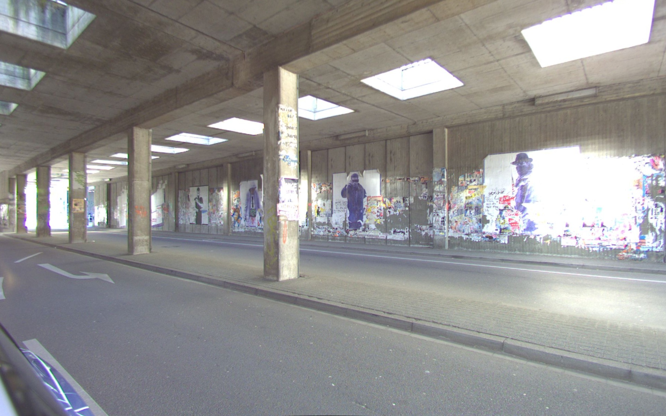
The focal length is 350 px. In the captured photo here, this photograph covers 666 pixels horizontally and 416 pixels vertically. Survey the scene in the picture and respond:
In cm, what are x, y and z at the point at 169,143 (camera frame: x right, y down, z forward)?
(-780, -303, 1699)

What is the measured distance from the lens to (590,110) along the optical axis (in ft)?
33.6

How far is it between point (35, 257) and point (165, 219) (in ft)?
52.1

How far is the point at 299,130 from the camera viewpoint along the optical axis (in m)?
7.17

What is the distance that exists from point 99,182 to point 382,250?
1456 inches

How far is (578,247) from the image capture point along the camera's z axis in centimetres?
1040

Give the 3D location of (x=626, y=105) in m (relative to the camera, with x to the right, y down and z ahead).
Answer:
(8.39, -2.77, 9.73)

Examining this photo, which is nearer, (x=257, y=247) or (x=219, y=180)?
(x=257, y=247)

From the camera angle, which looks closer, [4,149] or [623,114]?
[623,114]

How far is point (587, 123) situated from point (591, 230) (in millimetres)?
3087

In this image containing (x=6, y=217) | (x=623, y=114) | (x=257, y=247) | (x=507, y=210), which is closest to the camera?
(x=623, y=114)

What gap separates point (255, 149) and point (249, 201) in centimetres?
330

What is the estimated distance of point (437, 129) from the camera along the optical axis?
13062 mm

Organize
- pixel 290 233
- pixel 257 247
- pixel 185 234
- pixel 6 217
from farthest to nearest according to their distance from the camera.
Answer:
pixel 6 217 → pixel 185 234 → pixel 257 247 → pixel 290 233

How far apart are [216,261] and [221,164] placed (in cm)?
1400

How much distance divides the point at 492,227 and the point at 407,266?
451 cm

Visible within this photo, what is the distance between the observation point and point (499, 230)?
11762 millimetres

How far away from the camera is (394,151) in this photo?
14509 millimetres

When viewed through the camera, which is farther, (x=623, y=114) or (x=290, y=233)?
(x=623, y=114)

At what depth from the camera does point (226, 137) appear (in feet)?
52.1

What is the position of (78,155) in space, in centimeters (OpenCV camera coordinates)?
(-1153, -231, 1601)

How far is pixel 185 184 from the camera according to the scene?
26.1m

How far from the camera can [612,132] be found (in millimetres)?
9905
